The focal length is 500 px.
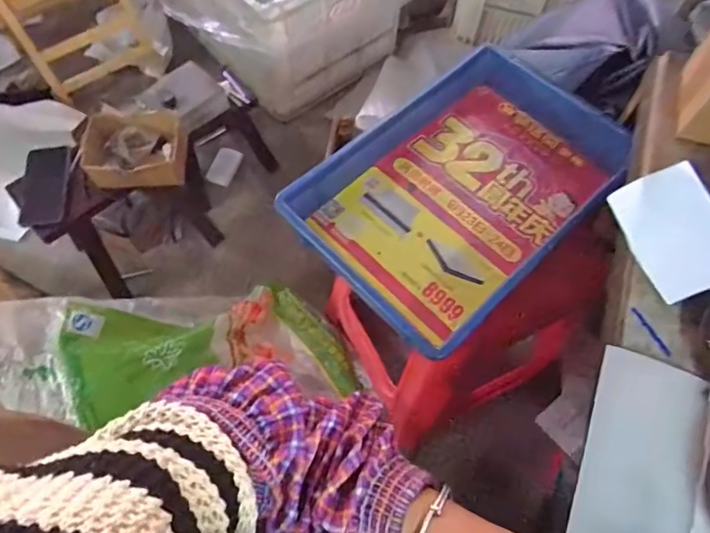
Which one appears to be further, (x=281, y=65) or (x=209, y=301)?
(x=281, y=65)

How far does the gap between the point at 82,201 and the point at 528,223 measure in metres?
0.759

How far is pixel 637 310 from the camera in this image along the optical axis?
0.477 meters

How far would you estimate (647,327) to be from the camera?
46.5cm

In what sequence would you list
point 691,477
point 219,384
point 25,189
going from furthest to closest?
point 25,189 > point 691,477 > point 219,384

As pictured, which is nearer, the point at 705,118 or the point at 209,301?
the point at 705,118

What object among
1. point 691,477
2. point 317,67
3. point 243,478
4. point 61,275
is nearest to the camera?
point 243,478

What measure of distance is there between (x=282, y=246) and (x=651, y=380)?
892 mm

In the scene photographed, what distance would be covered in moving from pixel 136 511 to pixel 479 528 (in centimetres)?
20.0

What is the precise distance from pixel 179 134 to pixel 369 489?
0.760 m

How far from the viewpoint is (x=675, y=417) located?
0.417 m

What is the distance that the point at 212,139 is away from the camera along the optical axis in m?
1.302

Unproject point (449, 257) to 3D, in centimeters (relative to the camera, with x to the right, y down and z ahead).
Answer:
(12.5, -1.2, 66.8)

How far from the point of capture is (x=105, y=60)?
1354mm

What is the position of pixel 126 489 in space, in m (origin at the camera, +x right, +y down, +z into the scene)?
(-0.080, 0.078, 0.175)

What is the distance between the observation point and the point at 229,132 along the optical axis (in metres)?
1.297

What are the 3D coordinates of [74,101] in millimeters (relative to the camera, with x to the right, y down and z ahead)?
(-750, -440, 1341)

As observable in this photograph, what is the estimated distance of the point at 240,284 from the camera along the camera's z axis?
1192mm

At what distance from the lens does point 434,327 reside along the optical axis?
62.7cm

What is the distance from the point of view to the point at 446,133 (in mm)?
751

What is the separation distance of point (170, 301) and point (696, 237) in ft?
2.598

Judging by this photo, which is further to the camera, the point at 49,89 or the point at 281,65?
the point at 49,89

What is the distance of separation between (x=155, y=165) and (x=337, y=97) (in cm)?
66.6
